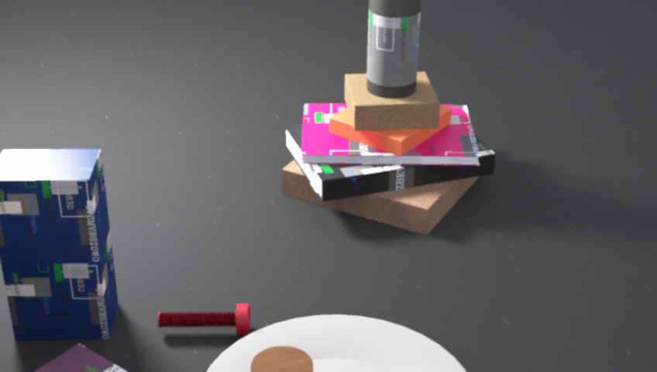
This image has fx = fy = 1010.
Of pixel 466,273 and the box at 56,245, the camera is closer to the box at 56,245.
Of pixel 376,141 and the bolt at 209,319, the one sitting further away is pixel 376,141.
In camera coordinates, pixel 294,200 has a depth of 1222 millimeters.
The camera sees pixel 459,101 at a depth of 1478 millimeters.
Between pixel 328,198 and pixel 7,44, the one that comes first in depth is pixel 328,198.
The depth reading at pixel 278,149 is 1341 millimeters.
